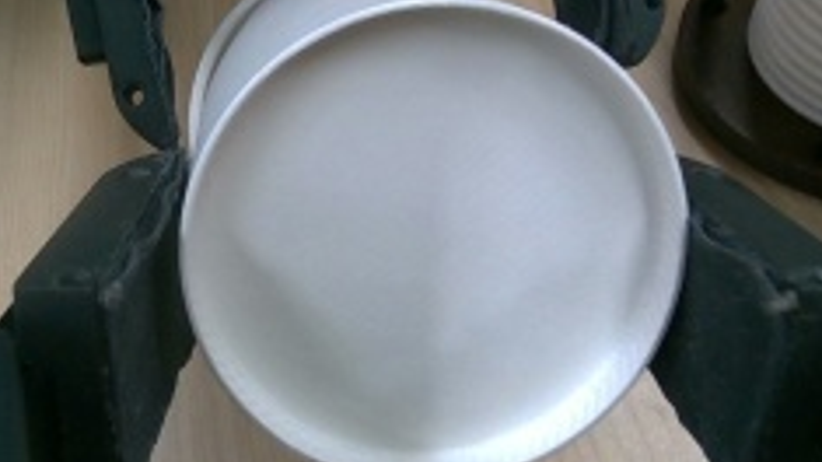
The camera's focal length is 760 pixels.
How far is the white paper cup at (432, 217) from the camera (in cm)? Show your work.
True size ~ 5.2 cm
Opposite edges: (183, 217), (683, 217)
Size in pixels = 683 - 183 = 500 px
Depth = focal length * true size / size in pixels = 760 * 5.2 / 500 = 7.9 cm
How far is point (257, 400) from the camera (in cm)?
8.1
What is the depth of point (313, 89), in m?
0.076
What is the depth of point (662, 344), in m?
0.089
